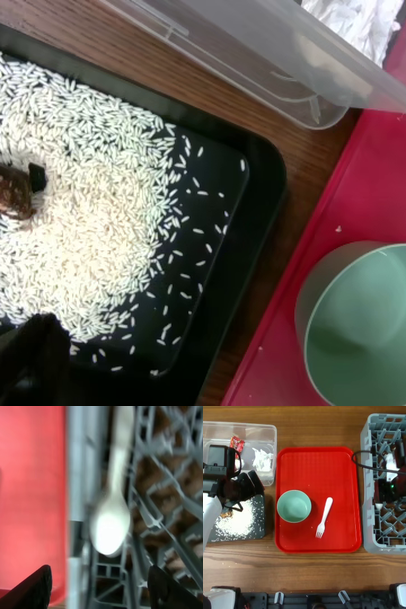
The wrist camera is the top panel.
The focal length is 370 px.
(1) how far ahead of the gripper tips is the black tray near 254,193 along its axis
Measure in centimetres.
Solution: 14.3 centimetres
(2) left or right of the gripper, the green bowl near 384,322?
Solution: right
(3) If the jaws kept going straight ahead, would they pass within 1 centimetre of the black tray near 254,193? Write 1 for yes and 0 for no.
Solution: 0
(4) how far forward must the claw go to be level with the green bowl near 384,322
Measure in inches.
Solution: 5.7 inches
